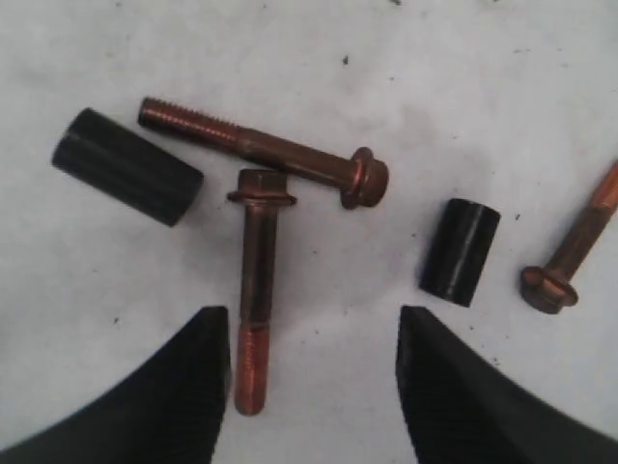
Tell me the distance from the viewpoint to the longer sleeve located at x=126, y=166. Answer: ~12.2 centimeters
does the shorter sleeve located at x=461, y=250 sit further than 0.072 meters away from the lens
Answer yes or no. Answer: Yes
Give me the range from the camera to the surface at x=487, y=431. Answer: ~6.8 centimeters
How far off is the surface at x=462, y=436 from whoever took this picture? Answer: ~7.8 centimeters
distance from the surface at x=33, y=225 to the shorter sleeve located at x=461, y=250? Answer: ~12.8 centimeters
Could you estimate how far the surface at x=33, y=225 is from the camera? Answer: ~13.0 centimeters
